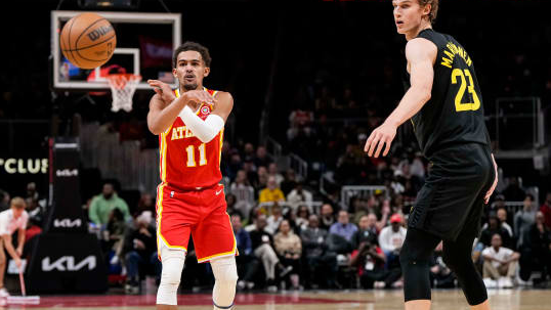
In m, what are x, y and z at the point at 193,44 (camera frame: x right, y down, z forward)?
(-0.57, -0.77, 7.06)

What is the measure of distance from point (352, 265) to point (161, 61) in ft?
15.7

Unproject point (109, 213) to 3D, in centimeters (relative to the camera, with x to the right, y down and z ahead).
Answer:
(-292, 102, 1777)

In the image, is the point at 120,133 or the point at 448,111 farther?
the point at 120,133

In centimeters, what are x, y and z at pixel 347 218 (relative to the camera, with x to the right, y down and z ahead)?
(125, 110, 1755)

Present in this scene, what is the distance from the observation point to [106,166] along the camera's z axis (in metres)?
21.3

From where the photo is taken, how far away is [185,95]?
20.4ft

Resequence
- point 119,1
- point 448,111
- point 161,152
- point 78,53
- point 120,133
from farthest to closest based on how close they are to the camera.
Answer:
point 120,133, point 119,1, point 78,53, point 161,152, point 448,111

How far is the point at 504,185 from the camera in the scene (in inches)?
851

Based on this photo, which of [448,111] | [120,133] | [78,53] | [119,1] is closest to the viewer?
[448,111]

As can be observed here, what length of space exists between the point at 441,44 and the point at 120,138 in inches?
650

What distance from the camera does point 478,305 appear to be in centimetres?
575

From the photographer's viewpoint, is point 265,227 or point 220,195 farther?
point 265,227

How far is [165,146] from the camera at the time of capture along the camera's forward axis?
22.7 feet

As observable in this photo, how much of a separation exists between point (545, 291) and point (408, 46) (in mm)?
10783

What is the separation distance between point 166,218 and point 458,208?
222 cm

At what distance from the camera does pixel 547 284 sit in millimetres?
17320

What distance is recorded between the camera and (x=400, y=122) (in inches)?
197

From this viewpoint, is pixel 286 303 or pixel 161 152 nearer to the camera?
pixel 161 152

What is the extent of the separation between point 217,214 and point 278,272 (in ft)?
32.5

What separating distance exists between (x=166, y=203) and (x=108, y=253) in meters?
10.4

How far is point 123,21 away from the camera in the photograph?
14.5 metres

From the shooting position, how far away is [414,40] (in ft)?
18.1
